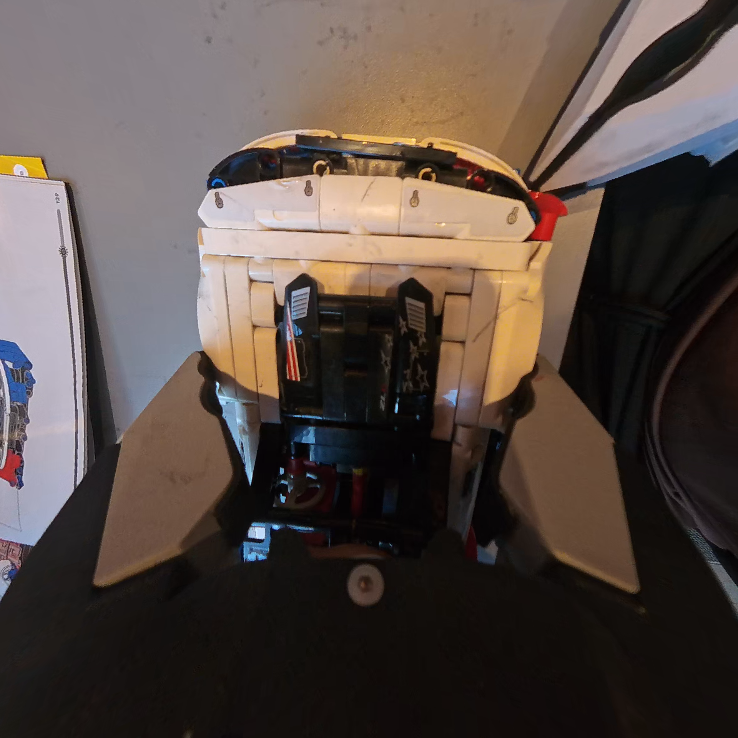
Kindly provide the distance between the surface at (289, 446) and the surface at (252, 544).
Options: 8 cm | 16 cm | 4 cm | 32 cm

4 cm

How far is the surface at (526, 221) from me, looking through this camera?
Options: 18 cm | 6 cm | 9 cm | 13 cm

9 cm

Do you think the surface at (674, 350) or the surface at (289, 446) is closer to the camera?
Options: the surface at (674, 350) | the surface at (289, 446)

the surface at (289, 446)

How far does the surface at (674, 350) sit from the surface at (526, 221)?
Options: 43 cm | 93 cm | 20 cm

20 cm

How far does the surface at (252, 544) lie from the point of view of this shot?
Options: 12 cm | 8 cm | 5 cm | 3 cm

12 cm

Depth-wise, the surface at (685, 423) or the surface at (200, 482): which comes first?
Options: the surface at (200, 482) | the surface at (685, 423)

the surface at (200, 482)

